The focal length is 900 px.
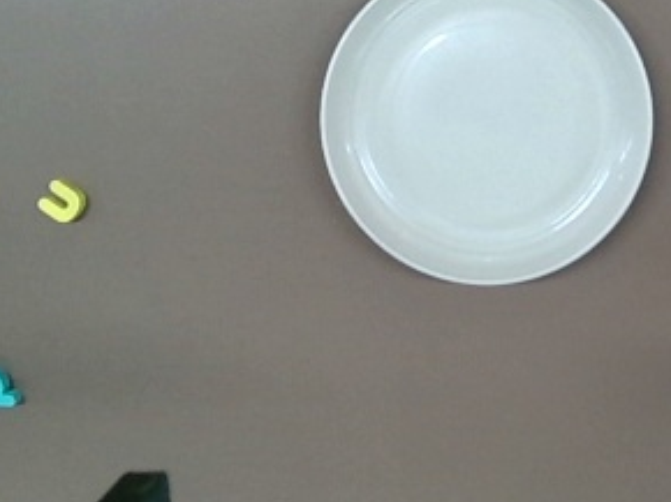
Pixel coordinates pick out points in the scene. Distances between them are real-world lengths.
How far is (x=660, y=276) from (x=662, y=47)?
0.144 metres

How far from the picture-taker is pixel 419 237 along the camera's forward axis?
1.840 ft

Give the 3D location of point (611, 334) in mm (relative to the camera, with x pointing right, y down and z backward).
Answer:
(176, 54, -560)

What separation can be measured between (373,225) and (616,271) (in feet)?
0.511

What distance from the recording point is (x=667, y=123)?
523mm

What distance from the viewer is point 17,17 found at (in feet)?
1.956

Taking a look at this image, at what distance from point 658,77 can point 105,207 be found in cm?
36.2

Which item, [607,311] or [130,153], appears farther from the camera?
[130,153]

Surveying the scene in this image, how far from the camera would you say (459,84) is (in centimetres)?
53.9

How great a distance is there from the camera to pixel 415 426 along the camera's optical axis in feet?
1.978

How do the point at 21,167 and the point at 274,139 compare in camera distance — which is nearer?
the point at 274,139

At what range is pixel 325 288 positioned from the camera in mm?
594

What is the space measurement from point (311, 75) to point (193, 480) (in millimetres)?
287

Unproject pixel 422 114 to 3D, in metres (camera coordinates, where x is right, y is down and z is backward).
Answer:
(0.053, -0.084, -0.548)

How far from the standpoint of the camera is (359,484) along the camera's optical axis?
62.1 cm

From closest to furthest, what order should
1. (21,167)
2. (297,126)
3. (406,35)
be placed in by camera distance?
1. (406,35)
2. (297,126)
3. (21,167)

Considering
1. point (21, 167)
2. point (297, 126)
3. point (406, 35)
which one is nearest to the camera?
point (406, 35)

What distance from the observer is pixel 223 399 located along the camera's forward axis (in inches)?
24.71

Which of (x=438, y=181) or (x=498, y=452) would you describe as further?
(x=498, y=452)

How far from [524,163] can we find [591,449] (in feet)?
0.642

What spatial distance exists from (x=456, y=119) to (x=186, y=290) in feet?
0.693

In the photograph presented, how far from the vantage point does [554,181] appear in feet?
1.772

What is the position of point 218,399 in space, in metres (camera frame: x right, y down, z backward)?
(-0.074, 0.097, -0.628)
